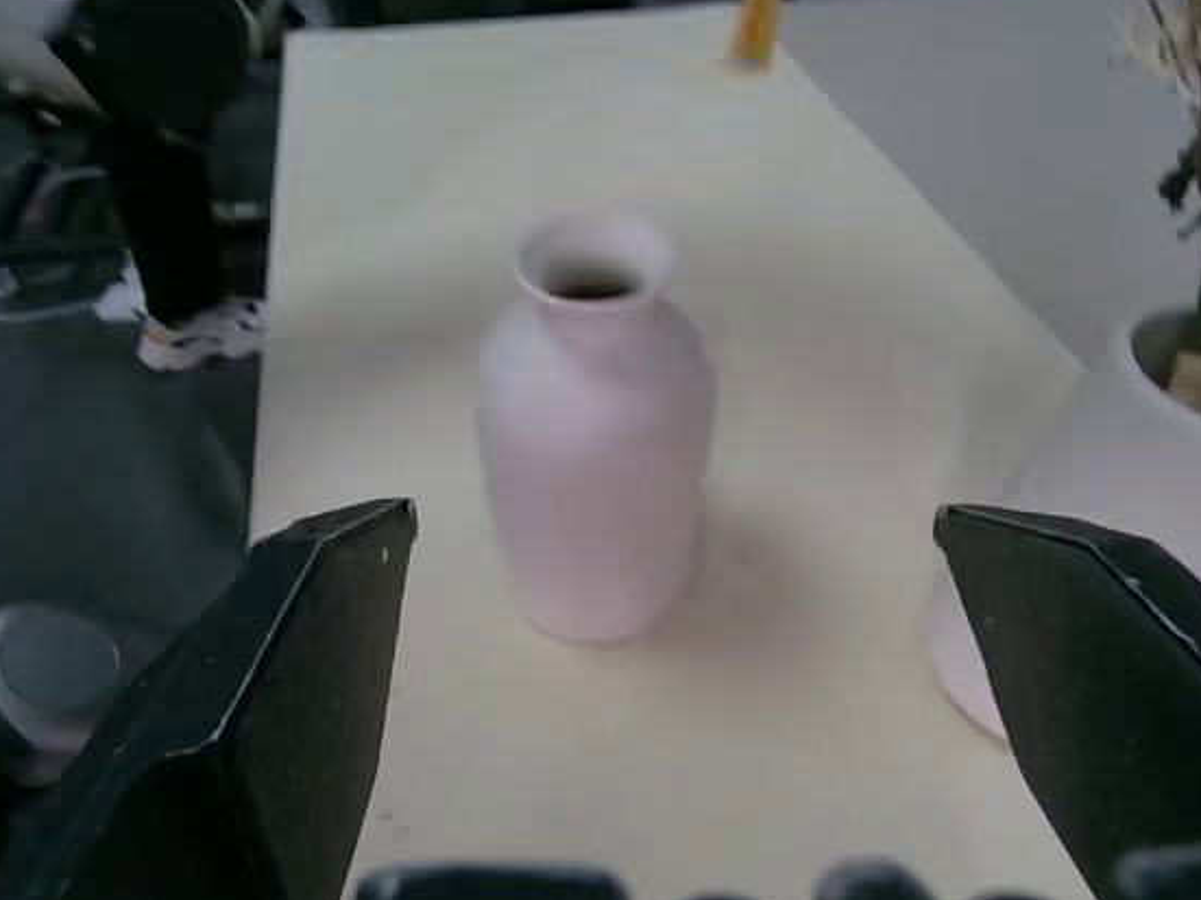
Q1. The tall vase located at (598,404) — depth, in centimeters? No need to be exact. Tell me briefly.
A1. The tall vase located at (598,404) is at a depth of 23 cm.

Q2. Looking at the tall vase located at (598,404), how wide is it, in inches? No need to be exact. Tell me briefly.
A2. Side to side, the width of the tall vase located at (598,404) is about 3 in.

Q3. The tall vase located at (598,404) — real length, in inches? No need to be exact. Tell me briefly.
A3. The longest measurement of the tall vase located at (598,404) is around 6 in.

